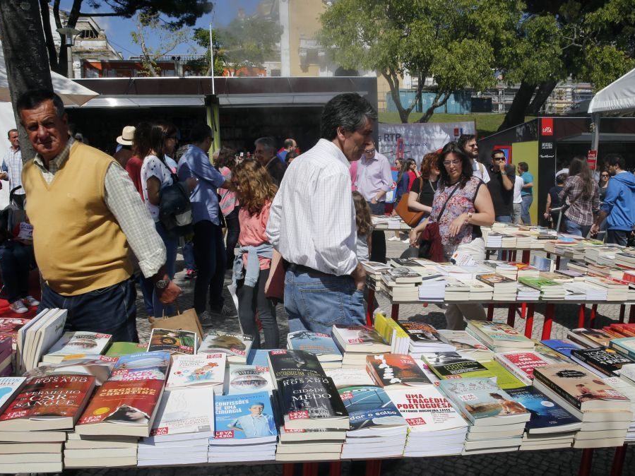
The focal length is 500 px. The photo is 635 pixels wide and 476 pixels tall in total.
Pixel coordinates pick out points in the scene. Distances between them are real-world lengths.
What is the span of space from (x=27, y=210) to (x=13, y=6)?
1.37 meters

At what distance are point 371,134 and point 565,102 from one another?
38.7 m

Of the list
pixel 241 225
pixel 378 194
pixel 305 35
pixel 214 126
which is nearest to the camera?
pixel 241 225

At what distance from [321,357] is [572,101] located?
1575 inches

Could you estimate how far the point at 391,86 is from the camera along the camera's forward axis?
19.6 meters

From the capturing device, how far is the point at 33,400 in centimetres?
153

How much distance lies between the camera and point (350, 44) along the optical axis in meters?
17.1

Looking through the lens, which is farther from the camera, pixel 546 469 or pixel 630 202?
pixel 630 202

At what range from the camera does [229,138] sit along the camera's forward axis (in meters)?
16.2

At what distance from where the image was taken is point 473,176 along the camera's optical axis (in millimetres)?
3863

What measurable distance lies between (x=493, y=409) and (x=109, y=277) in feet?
5.29

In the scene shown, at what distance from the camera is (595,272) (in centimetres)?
402

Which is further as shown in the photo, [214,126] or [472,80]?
[472,80]

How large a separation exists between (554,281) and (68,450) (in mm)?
3307

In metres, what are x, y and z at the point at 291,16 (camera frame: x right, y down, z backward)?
(-0.88, -7.39, -16.84)

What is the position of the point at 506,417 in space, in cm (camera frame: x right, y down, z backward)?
(61, 58, -166)

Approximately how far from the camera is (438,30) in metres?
18.5

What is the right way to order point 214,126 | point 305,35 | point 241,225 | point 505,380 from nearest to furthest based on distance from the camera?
point 505,380
point 241,225
point 214,126
point 305,35

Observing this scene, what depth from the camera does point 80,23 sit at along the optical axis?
45899 millimetres

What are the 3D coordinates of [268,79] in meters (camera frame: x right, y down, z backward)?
(-1.36, -4.37, -13.88)

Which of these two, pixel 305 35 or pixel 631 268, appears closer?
pixel 631 268

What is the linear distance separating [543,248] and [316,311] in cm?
392

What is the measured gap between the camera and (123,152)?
17.6 feet
